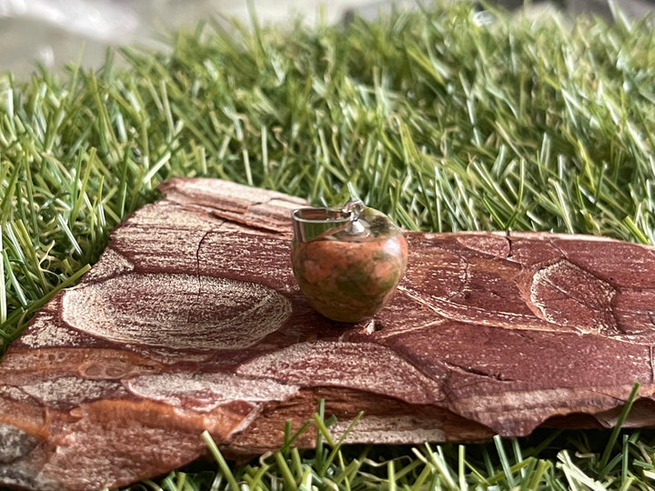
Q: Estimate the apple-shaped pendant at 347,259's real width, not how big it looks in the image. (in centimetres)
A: 1.5 centimetres
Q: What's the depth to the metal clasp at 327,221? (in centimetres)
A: 13.6 centimetres
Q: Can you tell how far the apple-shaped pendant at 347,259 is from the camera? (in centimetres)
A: 13.3 centimetres
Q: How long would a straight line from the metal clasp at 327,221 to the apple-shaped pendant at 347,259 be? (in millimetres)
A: 6 millimetres
